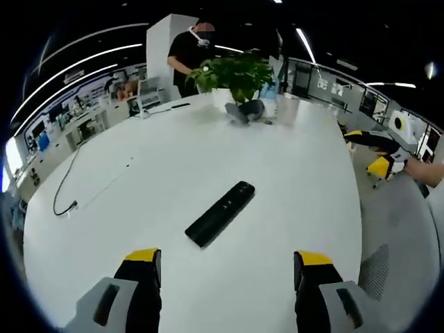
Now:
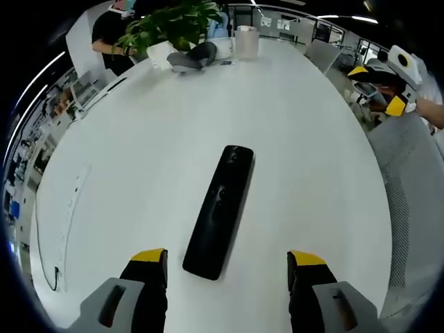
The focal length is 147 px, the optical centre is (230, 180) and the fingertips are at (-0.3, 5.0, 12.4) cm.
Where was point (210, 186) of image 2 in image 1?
[221, 198]
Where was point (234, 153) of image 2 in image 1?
[244, 186]
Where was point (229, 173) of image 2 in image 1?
[235, 194]
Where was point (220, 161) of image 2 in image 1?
[232, 188]
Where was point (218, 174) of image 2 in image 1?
[229, 193]
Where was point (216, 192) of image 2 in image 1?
[223, 202]
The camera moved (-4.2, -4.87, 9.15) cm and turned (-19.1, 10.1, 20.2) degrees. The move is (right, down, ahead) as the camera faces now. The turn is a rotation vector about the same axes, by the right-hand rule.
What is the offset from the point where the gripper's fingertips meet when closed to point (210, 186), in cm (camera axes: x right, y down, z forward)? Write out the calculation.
Same point in image 1: (221, 198)
Lens distortion: small
Corrected for the turn = (221, 198) rotated by (19.1, -10.1, -20.2) degrees = (193, 156)
Disparity in y = 156 − 186 = -30 px
Pixels from centre = 156 − 180 = -24 px
Depth = (focal length × move down − pixels from centre × move ahead) ÷ disparity = (147 × (-4.87) − (-24) × 9.15) ÷ (-30) = (-715.89 − (-219.6)) ÷ (-30) = -496.29 ÷ (-30) = 16.5 cm
Right of the camera = (x − centre x) × depth ÷ focal length = (210 − 230) × 16.5 ÷ 147 = -2.2 cm
Down from the camera = (y − centre y) × depth ÷ focal length = (186 − 180) × 16.5 ÷ 147 = 0.7 cm
From the fingertips = (right, down, depth) − fingertips = (-2.2, 0.7, 16.5) − (-0.3, 5.0, 12.4) = (-1.9, -4.3, 4.1) cm
Would the fingertips close on that exact spot? no
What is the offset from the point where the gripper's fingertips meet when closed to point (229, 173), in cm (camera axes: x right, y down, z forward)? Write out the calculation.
Same point in image 1: (235, 194)
Lens distortion: small
Corrected for the turn = (235, 194) rotated by (19.1, -10.1, -20.2) degrees = (205, 147)
Disparity in y = 147 − 173 = -26 px
Pixels from centre = 147 − 180 = -33 px
Depth = (focal length × move down − pixels from centre × move ahead) ÷ disparity = (147 × (-4.87) − (-33) × 9.15) ÷ (-26) = (-715.89 − (-301.95)) ÷ (-26) = -413.94 ÷ (-26) = 15.9 cm
Right of the camera = (x − centre x) × depth ÷ focal length = (229 − 230) × 15.9 ÷ 147 = -0.1 cm
Down from the camera = (y − centre y) × depth ÷ focal length = (173 − 180) × 15.9 ÷ 147 = -0.8 cm
From the fingertips = (right, down, depth) − fingertips = (-0.1, -0.8, 15.9) − (-0.3, 5.0, 12.4) = (0.2, -5.8, 3.5) cm
Would the fingertips close on that exact spot? no
